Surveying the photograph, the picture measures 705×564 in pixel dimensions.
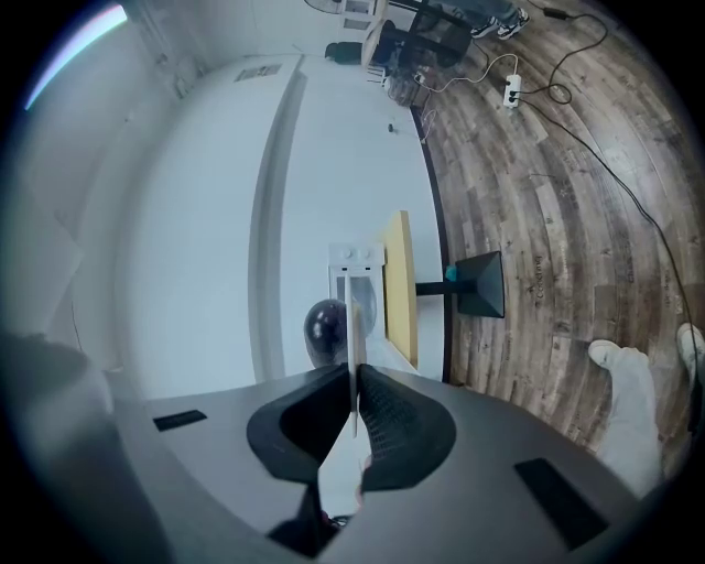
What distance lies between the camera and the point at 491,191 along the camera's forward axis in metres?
0.814

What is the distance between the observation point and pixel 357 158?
1223 mm

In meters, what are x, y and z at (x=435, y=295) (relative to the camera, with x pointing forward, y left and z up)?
(1.230, -0.633, -0.115)

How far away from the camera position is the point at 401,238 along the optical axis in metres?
0.578

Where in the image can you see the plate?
(355, 331)

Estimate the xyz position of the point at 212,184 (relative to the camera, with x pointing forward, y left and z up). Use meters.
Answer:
(0.891, 1.039, 0.704)

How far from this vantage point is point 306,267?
3.635 ft

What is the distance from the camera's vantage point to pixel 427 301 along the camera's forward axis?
1214mm

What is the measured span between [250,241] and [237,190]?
0.408 meters

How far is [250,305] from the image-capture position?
3.005 ft

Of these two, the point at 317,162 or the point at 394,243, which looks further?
the point at 317,162

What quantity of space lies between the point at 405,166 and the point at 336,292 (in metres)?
1.344

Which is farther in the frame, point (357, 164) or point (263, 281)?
point (357, 164)

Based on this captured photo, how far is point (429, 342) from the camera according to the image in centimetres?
119.6

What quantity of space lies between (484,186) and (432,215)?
0.489m

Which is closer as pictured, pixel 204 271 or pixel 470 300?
pixel 204 271

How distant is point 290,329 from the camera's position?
1062mm

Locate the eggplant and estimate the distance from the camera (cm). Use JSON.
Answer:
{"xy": [326, 327], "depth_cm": 11.9}

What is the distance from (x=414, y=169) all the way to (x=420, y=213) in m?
0.462
